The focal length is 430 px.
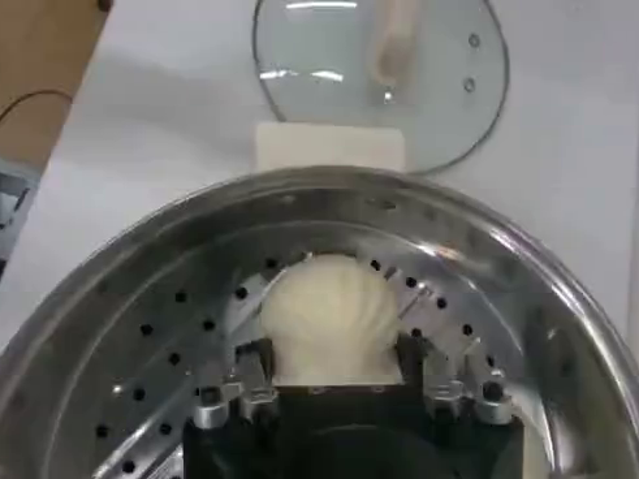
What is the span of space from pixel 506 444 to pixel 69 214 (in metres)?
0.394

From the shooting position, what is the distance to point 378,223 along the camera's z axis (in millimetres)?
245

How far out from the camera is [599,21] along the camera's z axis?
518 mm

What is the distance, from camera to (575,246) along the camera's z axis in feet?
1.473

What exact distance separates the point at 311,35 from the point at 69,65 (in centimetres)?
100.1

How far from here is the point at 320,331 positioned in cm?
19.6

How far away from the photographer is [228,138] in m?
0.421

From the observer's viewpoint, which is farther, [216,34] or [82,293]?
[216,34]

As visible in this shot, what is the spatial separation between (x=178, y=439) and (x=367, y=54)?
1.348 ft

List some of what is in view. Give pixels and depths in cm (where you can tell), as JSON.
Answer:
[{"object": "glass cover", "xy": [314, 90]}, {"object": "steamed baozi", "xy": [328, 313], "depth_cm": 19.8}, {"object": "perforated tray", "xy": [159, 352], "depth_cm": 22.7}]

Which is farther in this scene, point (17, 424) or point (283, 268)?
point (283, 268)

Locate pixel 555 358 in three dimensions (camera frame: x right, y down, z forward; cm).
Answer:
(12.3, 6.2, 22.0)

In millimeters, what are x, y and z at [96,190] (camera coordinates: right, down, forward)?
(-206, -45, 391)

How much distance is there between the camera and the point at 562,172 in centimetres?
46.5

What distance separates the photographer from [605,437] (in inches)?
7.92

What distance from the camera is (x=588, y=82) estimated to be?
0.496 meters

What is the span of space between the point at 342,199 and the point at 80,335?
5.61 inches

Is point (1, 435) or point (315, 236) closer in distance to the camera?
point (1, 435)
